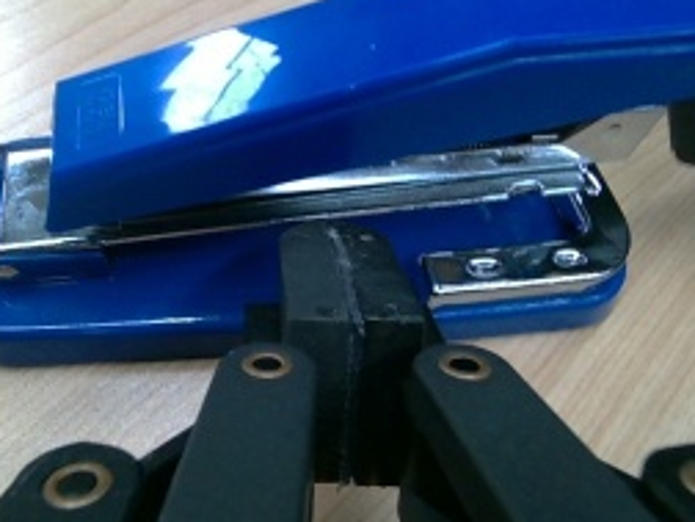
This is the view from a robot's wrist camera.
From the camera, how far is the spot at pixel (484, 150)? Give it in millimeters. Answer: about 119 millimeters
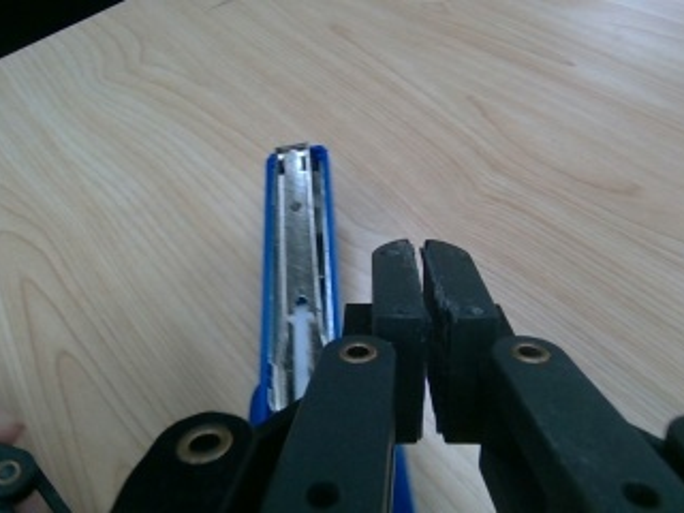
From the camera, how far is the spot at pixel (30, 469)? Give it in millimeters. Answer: about 108 millimeters
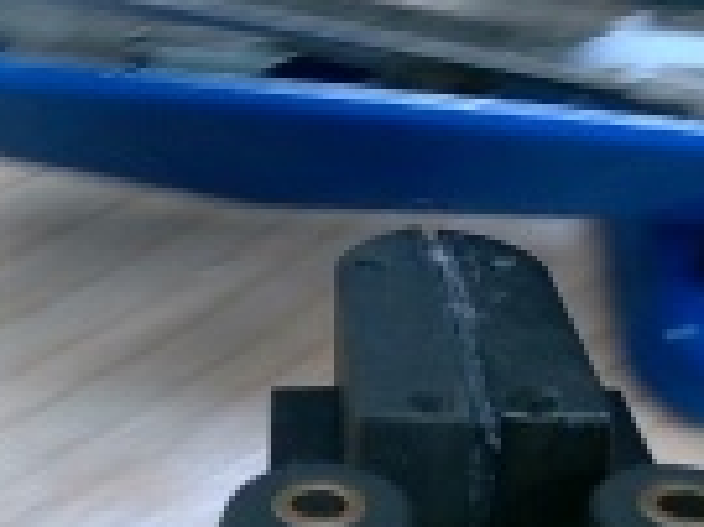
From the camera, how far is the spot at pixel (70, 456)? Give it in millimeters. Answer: about 117 millimeters
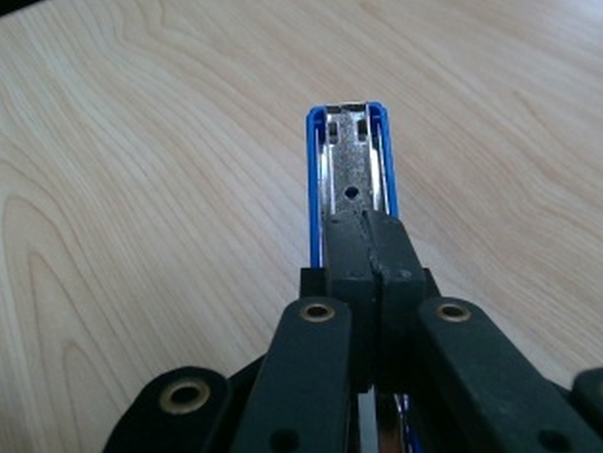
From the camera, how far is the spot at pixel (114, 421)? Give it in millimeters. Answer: about 142 millimeters
